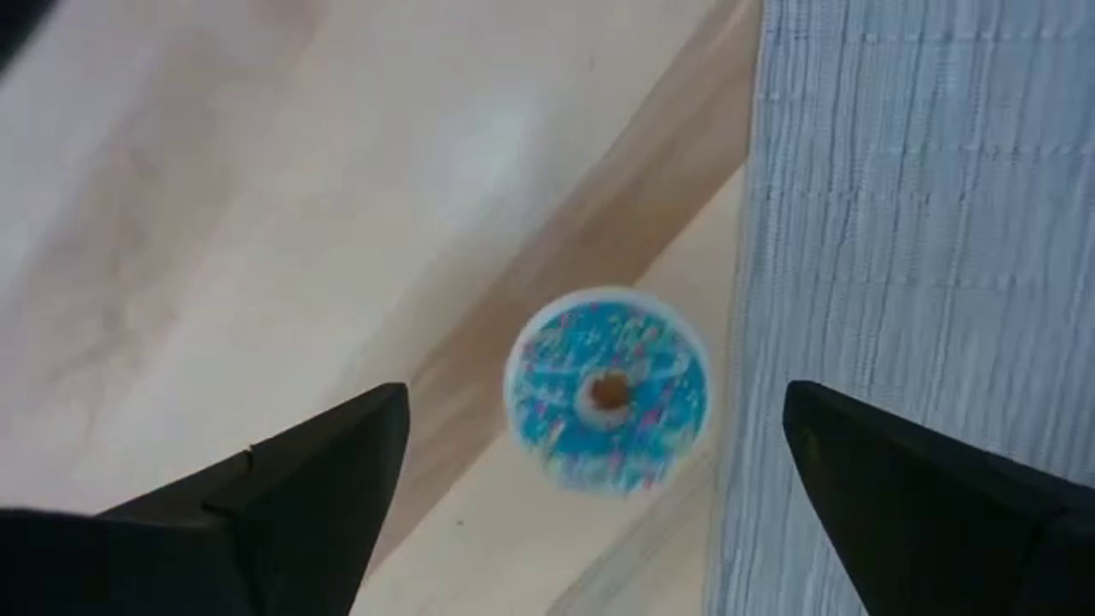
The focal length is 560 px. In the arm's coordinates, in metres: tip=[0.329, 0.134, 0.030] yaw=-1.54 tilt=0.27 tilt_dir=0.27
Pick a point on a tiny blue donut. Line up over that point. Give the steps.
Tiny blue donut: at (608, 389)
Going straight down, the gripper lands at: (601, 386)
Gap right in the image: about 0.001 m
Gap up in the image: about 0.000 m
Image right, in the arm's axes = (cos(yaw), sin(yaw)) = (cos(-1.54), sin(-1.54)) = (0.031, -1.000)
Image up, in the arm's axes = (-sin(yaw), cos(yaw)) = (1.000, 0.031)
Move = gap right * image right + gap up * image up = 0.001 * (0.031, -1.000) + 0.000 * (1.000, 0.031) = (0.000, -0.001) m
New position = tip + move = (0.329, 0.134) + (0.000, -0.001) = (0.329, 0.133) m
Length of the move = sqrt(0.000^2 + (-0.001)^2) = 0.001 m
Lined up to begin with (within 0.02 m)? 0.001 < 0.02, so yes
